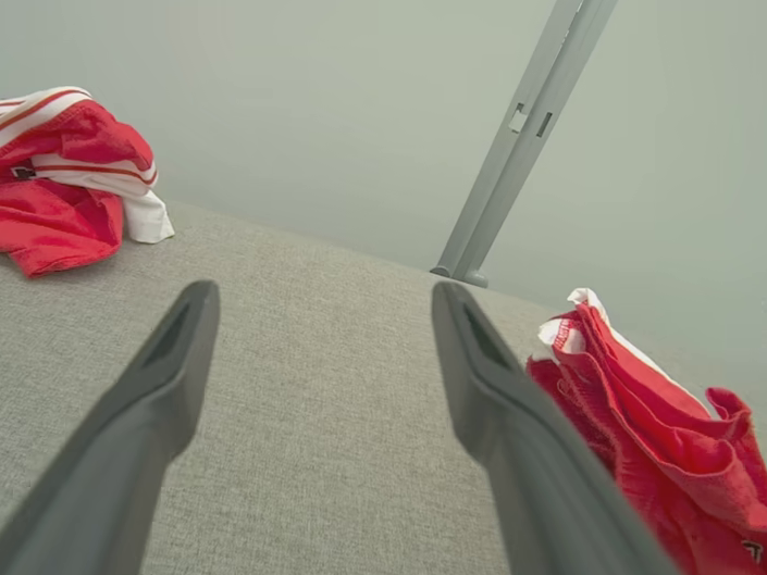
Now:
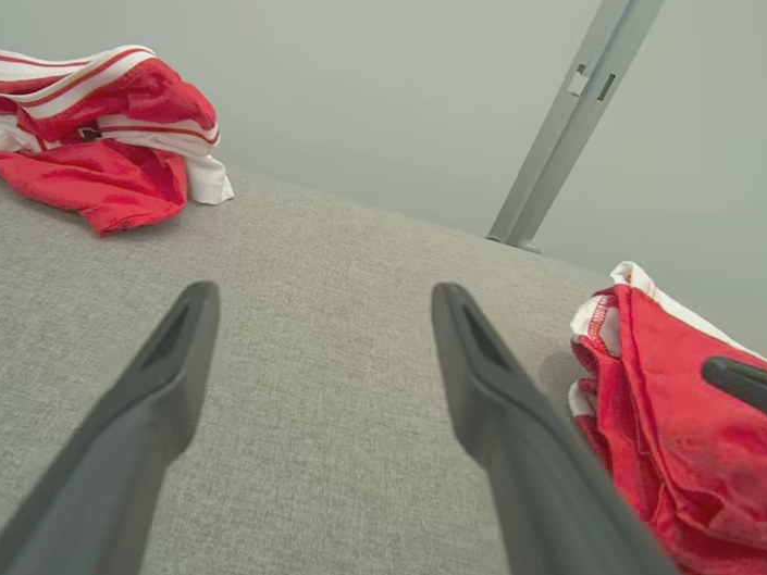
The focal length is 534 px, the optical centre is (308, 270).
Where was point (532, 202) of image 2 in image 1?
[476, 234]
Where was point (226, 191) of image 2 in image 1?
[166, 230]
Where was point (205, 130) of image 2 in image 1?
[141, 171]
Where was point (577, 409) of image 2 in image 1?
hidden
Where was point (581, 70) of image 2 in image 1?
[520, 108]
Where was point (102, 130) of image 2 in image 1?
[36, 169]
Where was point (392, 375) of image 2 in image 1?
[324, 417]
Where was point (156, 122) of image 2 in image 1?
[91, 162]
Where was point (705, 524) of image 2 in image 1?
hidden
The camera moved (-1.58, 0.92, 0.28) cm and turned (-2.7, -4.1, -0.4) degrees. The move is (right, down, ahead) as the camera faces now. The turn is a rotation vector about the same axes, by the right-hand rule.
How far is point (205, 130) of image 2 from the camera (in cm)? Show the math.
In image 1: (141, 171)
Lens distortion: small
With the camera's turn undone = (141, 171) rotated by (2.7, 4.1, 0.4) degrees = (181, 146)
Shift in x = 181 - 205 = -24 px
Pixels from centre = 181 - 308 = -127 px
Depth = (focal length * move right - pixels from centre * move ahead) / shift = (534 * (-1.58) - (-127) * 0.28) / (-24) = (-843.72 - (-35.56)) / (-24) = -808.16 / (-24) = 33.7 cm
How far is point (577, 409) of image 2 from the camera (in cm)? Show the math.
In image 1: hidden, so can't triangulate
Depth ~ 28.8 cm
